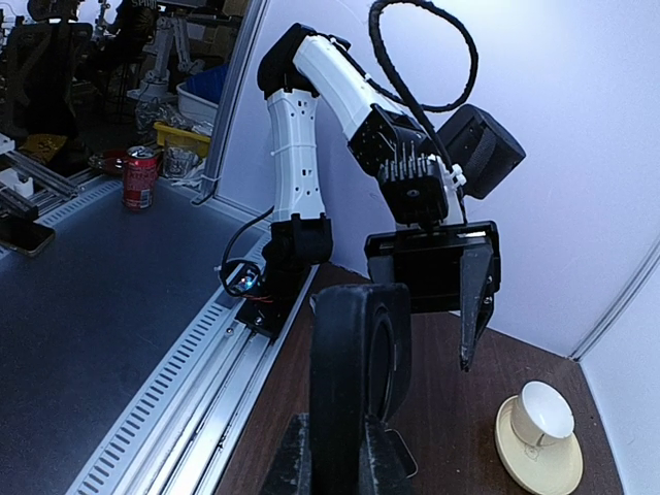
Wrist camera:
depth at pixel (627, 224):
59.1 cm
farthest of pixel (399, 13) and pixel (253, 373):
pixel (399, 13)
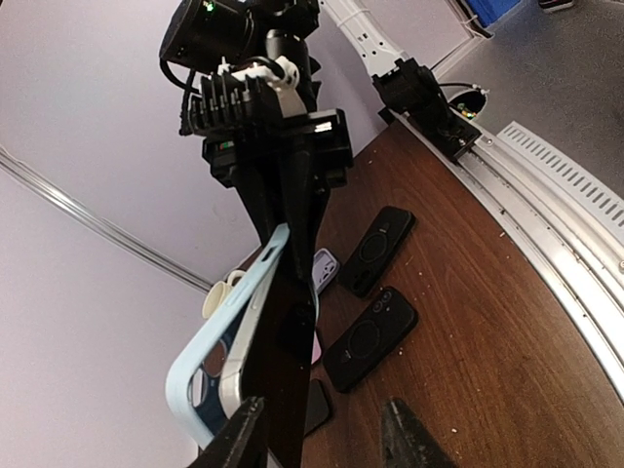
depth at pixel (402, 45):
61.9 cm
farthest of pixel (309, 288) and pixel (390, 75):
pixel (390, 75)
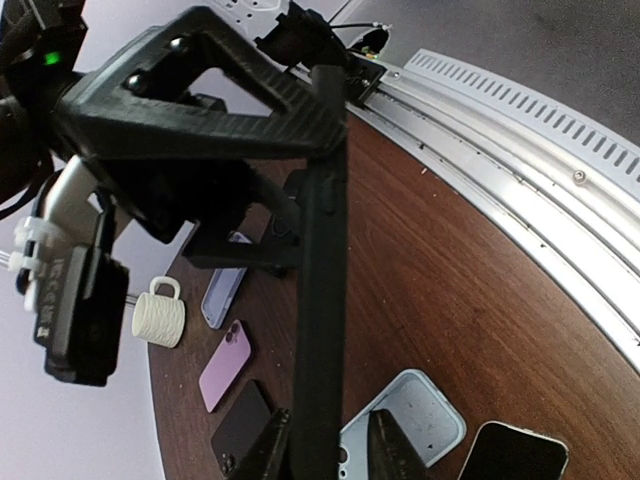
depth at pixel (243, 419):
38.4 cm
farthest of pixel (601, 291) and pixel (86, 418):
pixel (86, 418)
